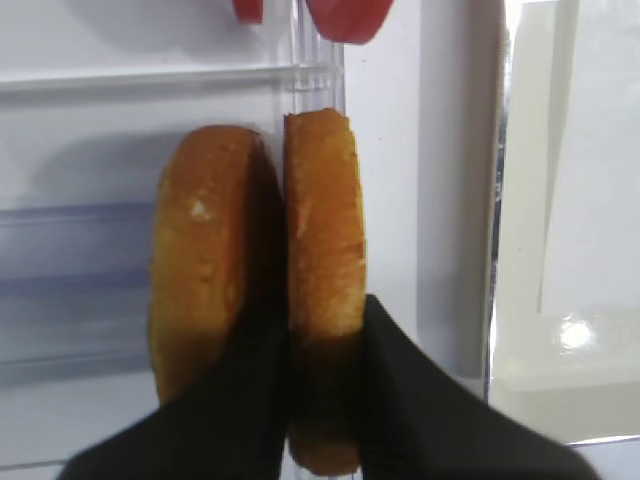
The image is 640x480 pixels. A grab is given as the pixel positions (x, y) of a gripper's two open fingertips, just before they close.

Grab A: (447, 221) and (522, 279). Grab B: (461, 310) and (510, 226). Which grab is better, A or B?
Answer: A

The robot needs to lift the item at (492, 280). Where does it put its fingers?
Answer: [[456, 227], [520, 226]]

